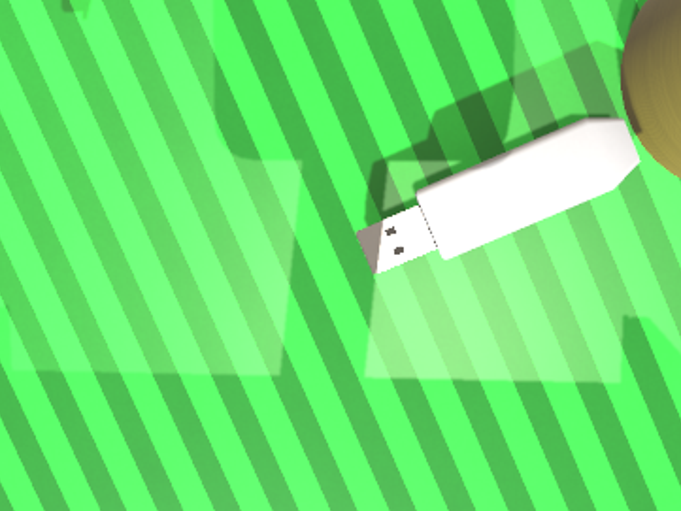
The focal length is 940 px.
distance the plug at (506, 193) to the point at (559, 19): 0.03 metres.
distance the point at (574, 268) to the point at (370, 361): 0.04 metres.
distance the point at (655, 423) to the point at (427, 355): 0.04 metres.
